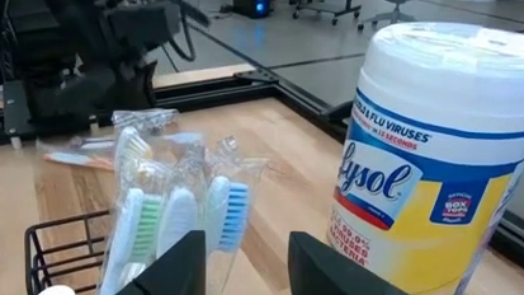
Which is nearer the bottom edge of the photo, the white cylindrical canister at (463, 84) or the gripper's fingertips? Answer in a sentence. The gripper's fingertips are closer to the bottom edge than the white cylindrical canister at (463, 84).
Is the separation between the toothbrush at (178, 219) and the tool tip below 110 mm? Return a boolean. true
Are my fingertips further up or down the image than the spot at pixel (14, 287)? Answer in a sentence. The fingertips are further up in the image.
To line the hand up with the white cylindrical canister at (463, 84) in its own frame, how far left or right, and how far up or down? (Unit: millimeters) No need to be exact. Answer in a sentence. To center the white cylindrical canister at (463, 84) on the tool axis, the gripper moves 117 mm to the right and 27 mm up.
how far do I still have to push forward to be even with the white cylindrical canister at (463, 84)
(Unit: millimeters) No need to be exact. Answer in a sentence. The white cylindrical canister at (463, 84) is 112 mm ahead.
